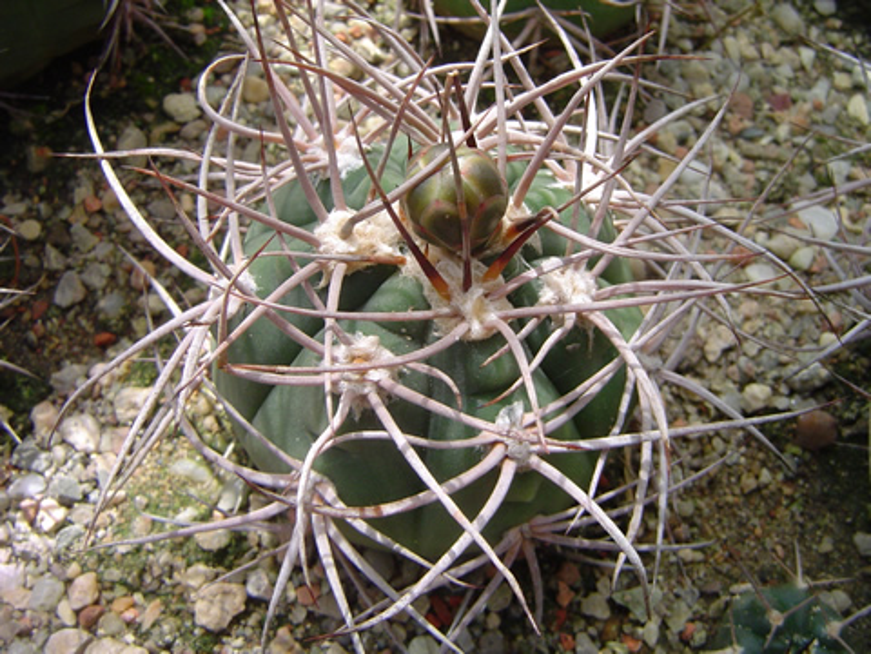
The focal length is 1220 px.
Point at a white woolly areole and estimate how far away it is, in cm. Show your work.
Location: (461, 300)
Edge pixels: (409, 258), (494, 327)
Span in pixels = sqrt((494 - 409)^2 + (327 - 258)^2) = 109 px
True span: about 2.1 cm
Distance from the camera = focal length * true span / span in pixels = 1220 * 2.1 / 109 = 23.5 cm
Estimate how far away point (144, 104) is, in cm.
36.7
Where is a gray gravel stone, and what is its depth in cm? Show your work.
Location: (218, 605)
Edge pixels: (198, 624), (242, 585)
Span in pixels = sqrt((242 - 198)^2 + (624 - 585)^2) = 59 px
True span: about 1.4 cm
Distance from the camera = focal length * true span / span in pixels = 1220 * 1.4 / 59 = 28.9 cm
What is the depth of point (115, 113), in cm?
36.4
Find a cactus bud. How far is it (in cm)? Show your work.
Location: (443, 198)
Edge pixels: (409, 169), (499, 224)
Span in pixels = sqrt((499 - 409)^2 + (224 - 169)^2) = 105 px
True span: about 1.9 cm
Distance from the camera = focal length * true span / span in pixels = 1220 * 1.9 / 105 = 22.1 cm
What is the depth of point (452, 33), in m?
0.391
